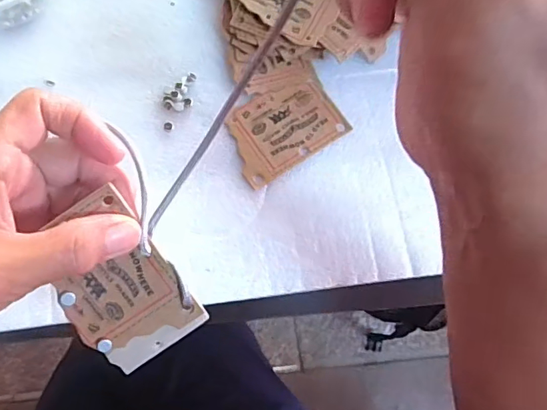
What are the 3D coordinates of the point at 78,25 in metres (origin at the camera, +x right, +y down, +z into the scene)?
(-0.139, -0.129, 0.339)

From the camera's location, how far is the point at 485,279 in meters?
0.204

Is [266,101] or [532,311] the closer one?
[532,311]

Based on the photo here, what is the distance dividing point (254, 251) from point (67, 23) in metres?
0.209

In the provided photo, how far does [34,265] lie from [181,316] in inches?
3.22

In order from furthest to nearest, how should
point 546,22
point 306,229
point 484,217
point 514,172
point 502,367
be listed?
point 306,229 > point 502,367 > point 484,217 > point 514,172 > point 546,22

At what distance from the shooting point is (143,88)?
1.101 feet

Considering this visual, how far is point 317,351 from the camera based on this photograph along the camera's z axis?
1.062 metres

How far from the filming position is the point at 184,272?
0.303m

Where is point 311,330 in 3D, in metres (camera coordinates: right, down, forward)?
(0.073, 0.265, 1.071)

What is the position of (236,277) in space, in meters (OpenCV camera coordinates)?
(-0.024, 0.046, 0.310)

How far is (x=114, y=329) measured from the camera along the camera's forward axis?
0.230 m

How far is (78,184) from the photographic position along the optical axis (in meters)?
0.229

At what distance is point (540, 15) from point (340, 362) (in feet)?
3.291

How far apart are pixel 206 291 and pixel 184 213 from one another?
0.168 feet

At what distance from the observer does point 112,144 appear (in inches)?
8.32

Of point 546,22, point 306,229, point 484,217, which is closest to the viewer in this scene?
point 546,22

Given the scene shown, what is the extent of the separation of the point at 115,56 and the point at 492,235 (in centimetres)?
26.7

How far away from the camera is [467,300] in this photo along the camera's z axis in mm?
223

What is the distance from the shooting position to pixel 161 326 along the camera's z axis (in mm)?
238

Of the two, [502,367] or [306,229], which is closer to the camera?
[502,367]

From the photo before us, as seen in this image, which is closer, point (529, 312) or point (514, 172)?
point (514, 172)
